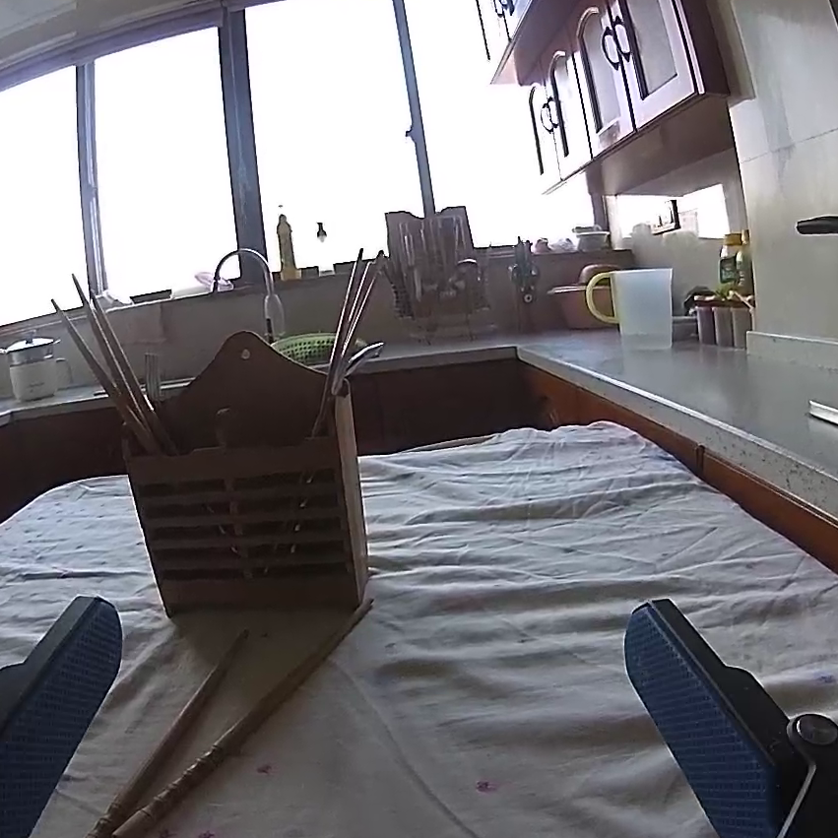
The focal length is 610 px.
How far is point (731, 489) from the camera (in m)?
0.494
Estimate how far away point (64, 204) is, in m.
2.155
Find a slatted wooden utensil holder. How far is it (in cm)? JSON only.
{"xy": [255, 515], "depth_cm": 38.1}
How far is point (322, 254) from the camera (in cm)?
208.2
